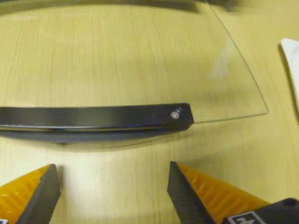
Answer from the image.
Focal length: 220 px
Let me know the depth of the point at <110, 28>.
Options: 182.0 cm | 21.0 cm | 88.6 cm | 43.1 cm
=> 21.0 cm
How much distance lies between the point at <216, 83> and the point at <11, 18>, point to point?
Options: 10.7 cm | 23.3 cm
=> 23.3 cm
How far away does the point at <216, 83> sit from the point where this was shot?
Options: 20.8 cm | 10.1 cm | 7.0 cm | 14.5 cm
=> 20.8 cm
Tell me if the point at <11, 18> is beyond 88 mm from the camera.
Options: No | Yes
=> Yes
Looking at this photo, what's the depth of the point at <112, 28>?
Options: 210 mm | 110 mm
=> 210 mm
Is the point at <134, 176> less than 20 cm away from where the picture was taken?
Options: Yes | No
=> Yes
